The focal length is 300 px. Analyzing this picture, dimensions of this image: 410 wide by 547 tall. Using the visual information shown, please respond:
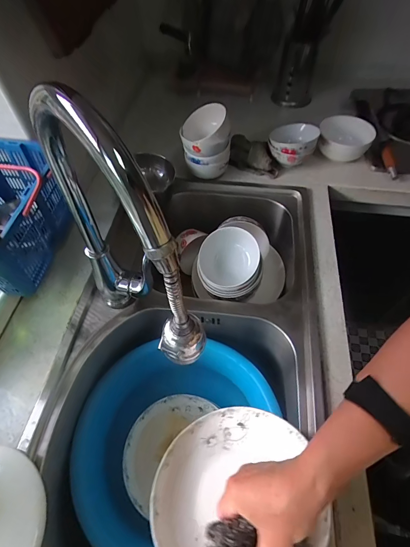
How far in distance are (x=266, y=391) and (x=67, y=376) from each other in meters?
0.335

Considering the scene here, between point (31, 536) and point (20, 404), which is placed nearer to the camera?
point (31, 536)

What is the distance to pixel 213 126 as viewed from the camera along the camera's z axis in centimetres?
67.7

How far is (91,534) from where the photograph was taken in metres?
0.421

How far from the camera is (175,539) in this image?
33.2 cm

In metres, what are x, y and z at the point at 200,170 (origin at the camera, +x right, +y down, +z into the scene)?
(-0.011, -0.234, 0.695)

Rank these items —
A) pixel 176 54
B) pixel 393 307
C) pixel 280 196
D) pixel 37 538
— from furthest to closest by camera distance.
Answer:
pixel 393 307, pixel 176 54, pixel 280 196, pixel 37 538

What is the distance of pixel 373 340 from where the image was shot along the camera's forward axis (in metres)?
1.325

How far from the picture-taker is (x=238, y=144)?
740 millimetres

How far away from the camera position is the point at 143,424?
1.869 ft

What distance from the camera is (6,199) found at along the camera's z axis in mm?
610

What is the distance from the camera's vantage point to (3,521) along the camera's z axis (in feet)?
1.274

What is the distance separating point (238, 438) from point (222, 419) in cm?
3.2

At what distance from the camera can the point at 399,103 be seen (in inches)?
36.33

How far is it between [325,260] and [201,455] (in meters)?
0.403

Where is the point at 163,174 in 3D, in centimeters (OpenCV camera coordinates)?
(-9.3, -22.2, 68.1)

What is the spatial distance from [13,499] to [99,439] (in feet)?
0.443

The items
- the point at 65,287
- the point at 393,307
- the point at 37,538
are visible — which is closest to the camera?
the point at 37,538

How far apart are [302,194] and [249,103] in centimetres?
40.4

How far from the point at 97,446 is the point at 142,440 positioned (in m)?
0.083

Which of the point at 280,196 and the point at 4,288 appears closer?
the point at 4,288

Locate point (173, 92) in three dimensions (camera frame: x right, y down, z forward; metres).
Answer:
(-0.102, -0.581, 0.980)
